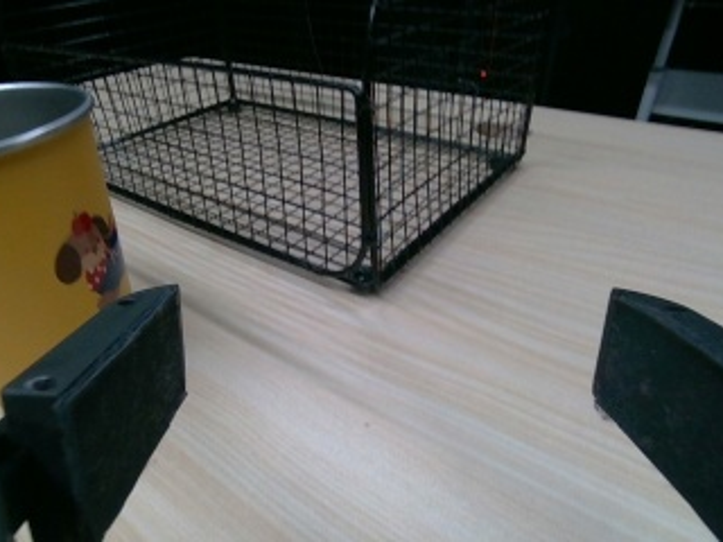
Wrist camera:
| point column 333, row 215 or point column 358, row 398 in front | point column 358, row 398 |
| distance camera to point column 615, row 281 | 26 cm |
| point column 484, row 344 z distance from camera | 22 cm |
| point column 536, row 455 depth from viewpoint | 17 cm |
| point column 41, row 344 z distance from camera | 16 cm |
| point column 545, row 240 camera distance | 29 cm |
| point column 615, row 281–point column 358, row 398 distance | 15 cm |
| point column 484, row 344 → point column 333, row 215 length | 13 cm |
